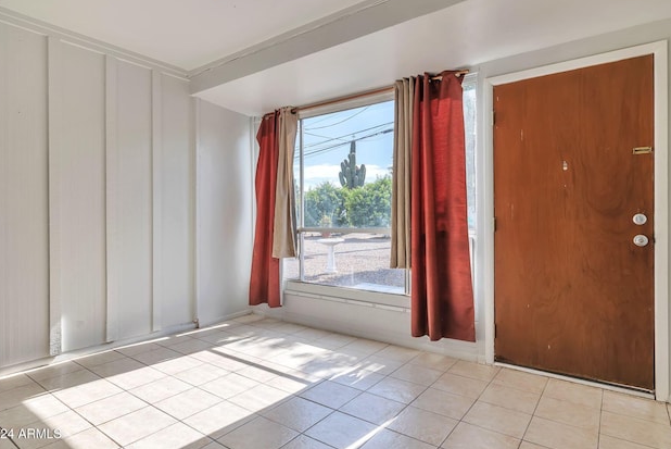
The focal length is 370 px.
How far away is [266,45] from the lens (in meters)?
3.05

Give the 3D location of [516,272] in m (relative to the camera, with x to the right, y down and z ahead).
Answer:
(1.36, 0.36, 2.82)

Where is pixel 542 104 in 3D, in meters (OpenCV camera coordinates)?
(1.50, -0.87, 2.71)

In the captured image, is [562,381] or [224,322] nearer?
[562,381]

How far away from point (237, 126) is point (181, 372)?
270 centimetres

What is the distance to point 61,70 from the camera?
112 inches

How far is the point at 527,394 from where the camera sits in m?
2.43

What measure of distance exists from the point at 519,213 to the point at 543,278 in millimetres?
499

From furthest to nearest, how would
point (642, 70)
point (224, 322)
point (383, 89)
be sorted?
point (224, 322) > point (383, 89) > point (642, 70)

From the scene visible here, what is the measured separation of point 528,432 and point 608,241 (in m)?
1.36

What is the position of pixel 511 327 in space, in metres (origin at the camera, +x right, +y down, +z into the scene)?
(1.33, 0.78, 2.84)

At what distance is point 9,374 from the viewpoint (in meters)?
2.62

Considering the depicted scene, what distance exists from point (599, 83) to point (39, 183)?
404cm

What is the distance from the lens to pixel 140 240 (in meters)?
3.40

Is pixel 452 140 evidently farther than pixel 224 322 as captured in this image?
No

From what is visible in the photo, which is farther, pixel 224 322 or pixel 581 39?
pixel 224 322

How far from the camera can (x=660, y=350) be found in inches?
91.6

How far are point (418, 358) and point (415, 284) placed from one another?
1.98 feet

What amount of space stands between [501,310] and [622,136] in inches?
56.6

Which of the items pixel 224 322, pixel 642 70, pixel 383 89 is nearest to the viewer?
pixel 642 70

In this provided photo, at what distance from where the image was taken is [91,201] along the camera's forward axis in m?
3.05

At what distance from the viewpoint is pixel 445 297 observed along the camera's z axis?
3.02 meters

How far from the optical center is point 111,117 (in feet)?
10.3
